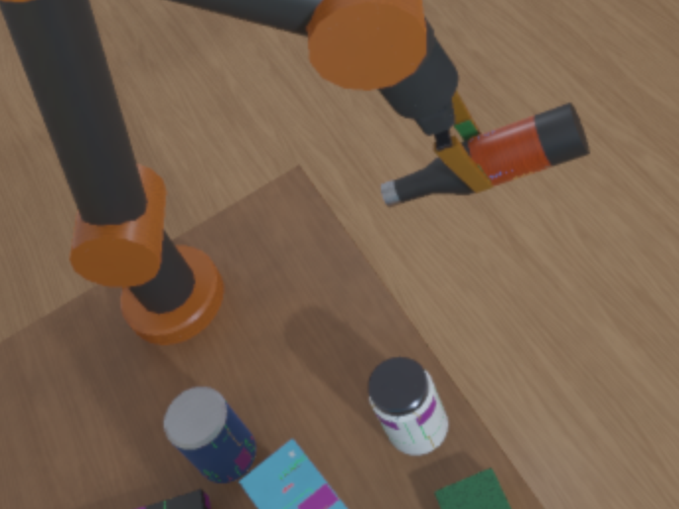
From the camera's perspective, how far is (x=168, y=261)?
1.21m

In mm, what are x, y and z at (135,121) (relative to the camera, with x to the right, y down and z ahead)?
(-520, -340, 2442)

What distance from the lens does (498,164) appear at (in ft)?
3.49

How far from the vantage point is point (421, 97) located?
3.081 feet

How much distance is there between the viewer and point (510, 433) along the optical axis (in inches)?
68.58

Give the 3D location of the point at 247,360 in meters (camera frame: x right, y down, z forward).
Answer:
(-0.116, 0.132, 1.232)

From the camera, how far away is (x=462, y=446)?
3.605 feet

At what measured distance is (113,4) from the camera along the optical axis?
2740 mm

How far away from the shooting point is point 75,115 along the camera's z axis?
0.95m

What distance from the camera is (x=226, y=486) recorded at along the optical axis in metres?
1.15

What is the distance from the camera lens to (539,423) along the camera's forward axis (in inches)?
68.44

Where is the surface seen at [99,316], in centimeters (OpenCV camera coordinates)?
(-33.0, 8.5, 133.2)
